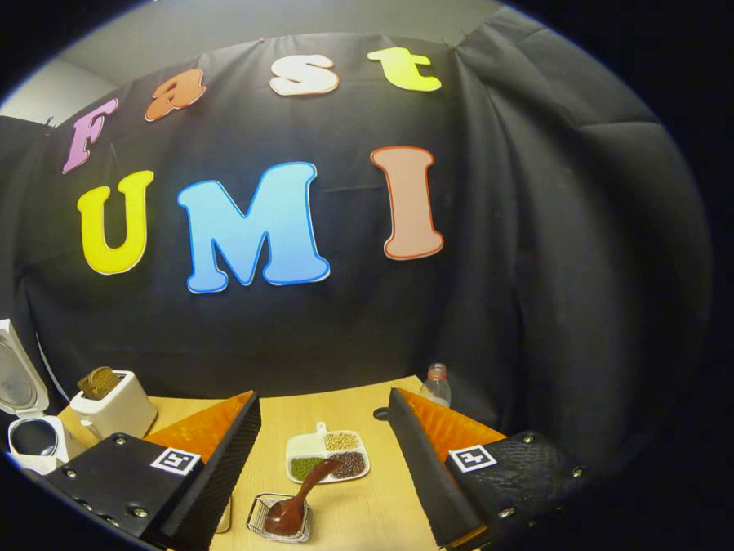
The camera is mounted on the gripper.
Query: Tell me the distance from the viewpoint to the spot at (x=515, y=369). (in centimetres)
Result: Depth: 59.4 centimetres.
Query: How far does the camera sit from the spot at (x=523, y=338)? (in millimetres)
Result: Looks like 585 millimetres.
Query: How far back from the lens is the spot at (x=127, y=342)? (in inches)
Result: Looks like 18.3 inches.
